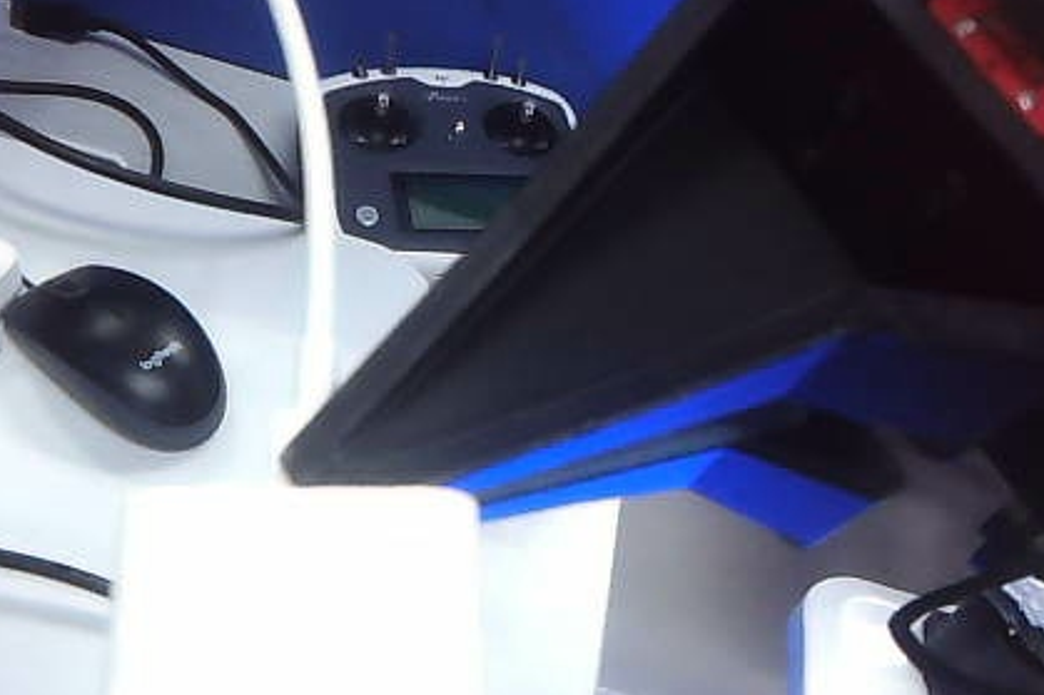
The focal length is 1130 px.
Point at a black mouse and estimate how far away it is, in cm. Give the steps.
Pixel: (103, 332)
Endpoints: (54, 279), (211, 435)
Size in the image = √((211 - 54)² + (435 - 279)²) = 221 px
Actual size ≈ 10.0 cm
Depth = focal length · actual size / size in the image = 1130 · 10.0 / 221 = 51.1 cm
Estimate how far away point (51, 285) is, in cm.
50.2
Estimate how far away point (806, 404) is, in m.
0.138
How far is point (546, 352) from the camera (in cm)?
13.3
